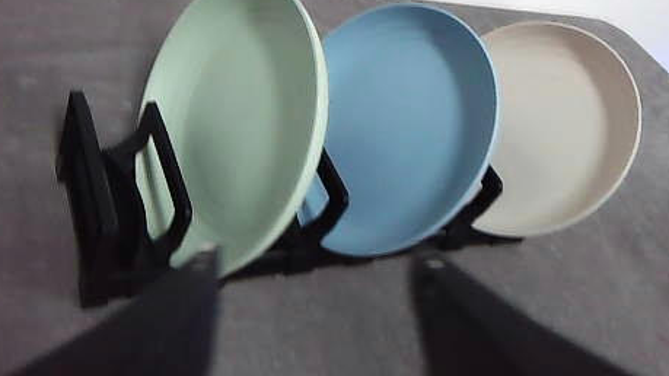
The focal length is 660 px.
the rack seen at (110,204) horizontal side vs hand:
left
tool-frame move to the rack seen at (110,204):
left by 0.124 m; down by 0.108 m; forward by 0.241 m
